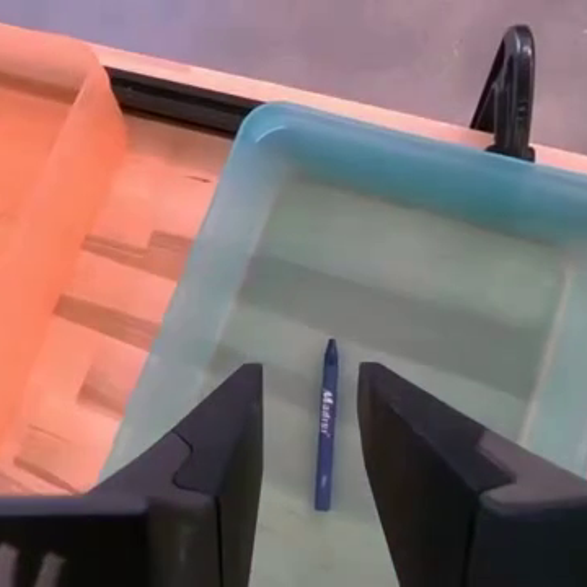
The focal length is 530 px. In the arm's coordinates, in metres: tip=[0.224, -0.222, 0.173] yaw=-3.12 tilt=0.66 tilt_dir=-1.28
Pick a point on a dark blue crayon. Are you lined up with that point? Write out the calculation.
Dark blue crayon: at (323, 419)
Where the gripper would land if it went straight down: (357, 420)
Gap right in the picture ≈ -0.017 m
Gap up in the picture ≈ 0.000 m
Picture right, in the arm's axes = (cos(yaw), sin(yaw)) = (cos(-3.12), sin(-3.12)) = (-1.000, -0.022)
Picture up, in the arm's axes = (-sin(yaw), cos(yaw)) = (0.022, -1.000)
Move = gap right · picture right + gap up · picture up = -0.017 · (-1.000, -0.022) + 0.000 · (0.022, -1.000) = (0.017, 0.000) m
Target = tip + move = (0.224, -0.222) + (0.017, 0.000) = (0.241, -0.222) m
Length of the move = √(0.017² + 0.000²) = 0.017 m
Lined up (within 0.02 m)? 0.017 < 0.02, so yes
